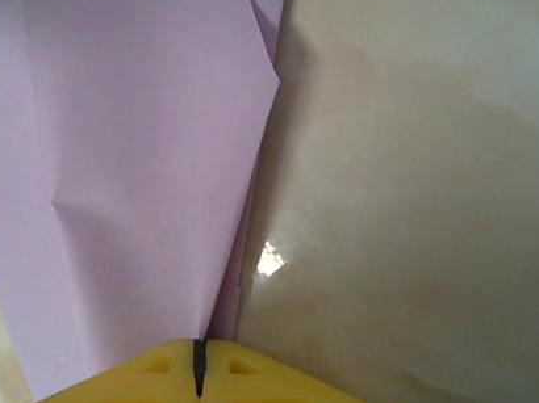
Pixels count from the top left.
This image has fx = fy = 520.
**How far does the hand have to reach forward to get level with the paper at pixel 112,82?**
3.0 centimeters

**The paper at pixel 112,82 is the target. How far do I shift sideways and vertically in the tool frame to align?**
Left by 1.7 centimeters, up by 4.5 centimeters

